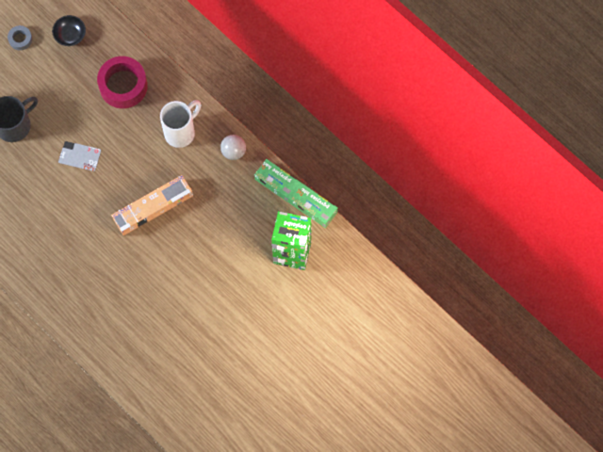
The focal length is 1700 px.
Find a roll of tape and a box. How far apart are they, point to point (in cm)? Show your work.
Roll of tape: at (117, 67), depth: about 388.9 cm
Box: at (296, 193), depth: about 378.7 cm
Difference across the image: about 50.3 cm
Depth difference = 388.9 - 378.7 = 10.2 cm
Distance = sqrt(difference across the image^2 + depth difference^2) = sqrt(50.3^2 + 10.2^2) = 51.3 cm
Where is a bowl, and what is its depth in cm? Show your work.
Position in the image: (69, 30)
Edge pixels: (52, 30), (85, 30)
Size in the image = 85 - 52 = 33 px
Real size: about 7.6 cm
Depth = focal length * real size / size in the image = 1700 * 7.6 / 33 = 391.5 cm
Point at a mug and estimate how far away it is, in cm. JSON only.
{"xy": [179, 122], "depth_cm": 387.4}
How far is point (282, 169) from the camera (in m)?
3.803
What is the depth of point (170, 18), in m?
4.642
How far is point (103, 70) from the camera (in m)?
3.865
